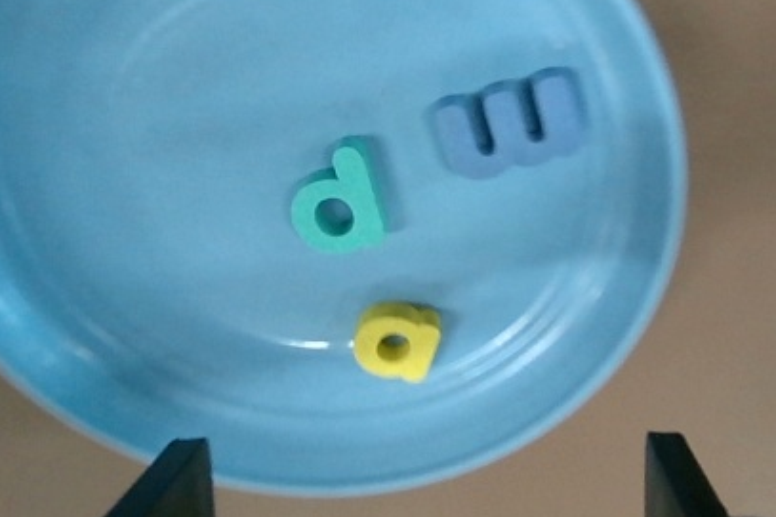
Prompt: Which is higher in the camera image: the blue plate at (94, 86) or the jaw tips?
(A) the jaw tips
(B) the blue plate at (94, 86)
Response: B

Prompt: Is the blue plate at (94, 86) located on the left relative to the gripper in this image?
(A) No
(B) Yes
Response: B

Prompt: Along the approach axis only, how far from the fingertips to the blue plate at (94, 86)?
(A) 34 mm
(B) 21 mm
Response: A

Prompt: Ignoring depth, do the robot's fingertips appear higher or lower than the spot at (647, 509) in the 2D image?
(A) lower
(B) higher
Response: B

